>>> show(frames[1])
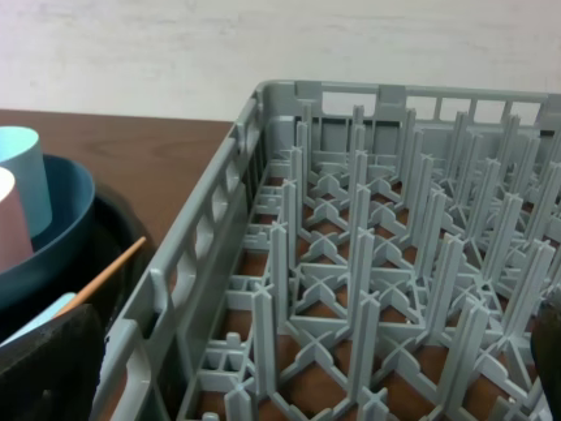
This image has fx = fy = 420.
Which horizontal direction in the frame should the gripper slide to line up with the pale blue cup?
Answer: Left
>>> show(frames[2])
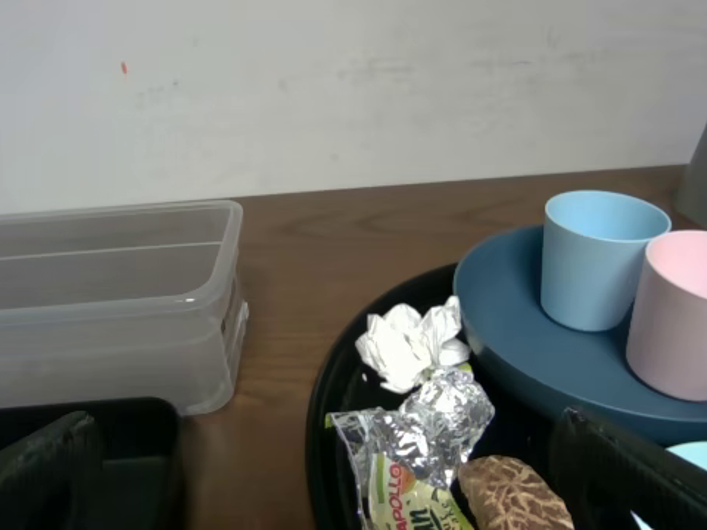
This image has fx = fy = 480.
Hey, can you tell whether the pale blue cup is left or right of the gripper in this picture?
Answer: Right
